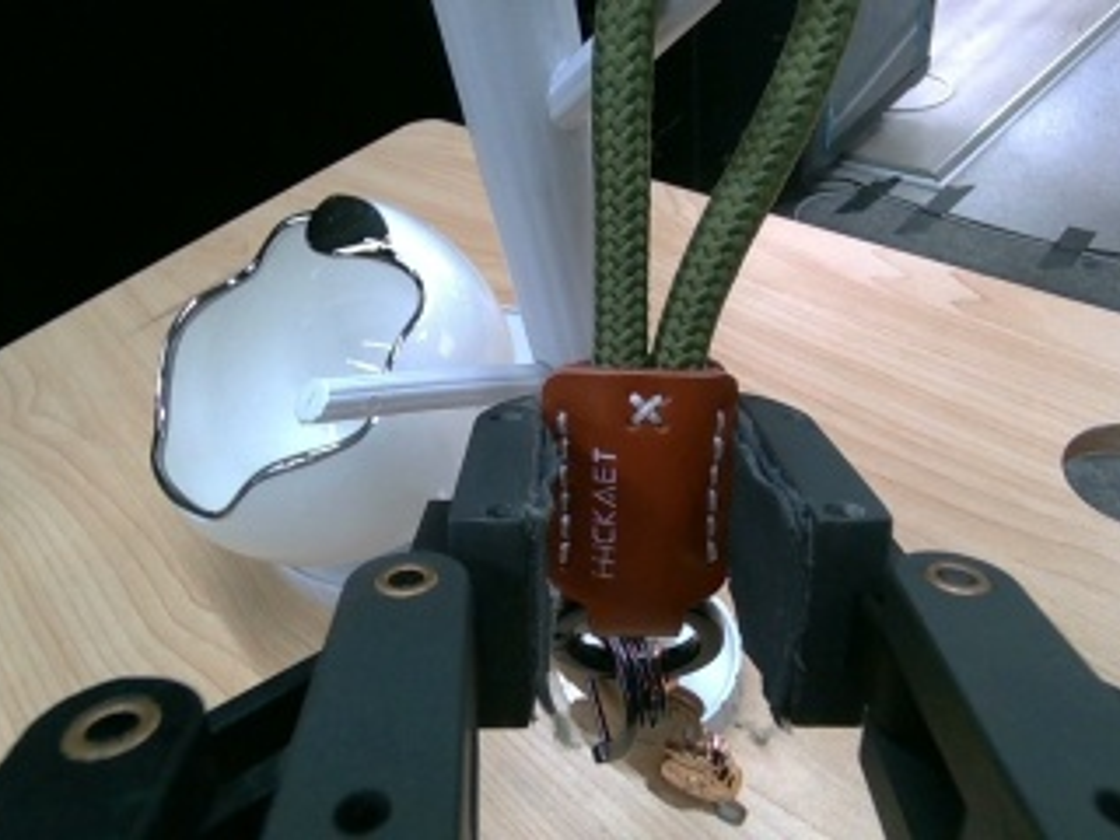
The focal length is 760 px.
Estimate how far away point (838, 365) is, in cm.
33.0
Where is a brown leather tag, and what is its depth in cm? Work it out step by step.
Location: (642, 425)
Edge pixels: (640, 369), (640, 635)
Span in the image = 635 - 369 = 266 px
True span ≈ 3.3 cm
Distance = focal length * true span / span in the image = 760 * 3.3 / 266 = 9.4 cm
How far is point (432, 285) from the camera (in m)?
0.240
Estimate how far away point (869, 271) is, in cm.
37.1
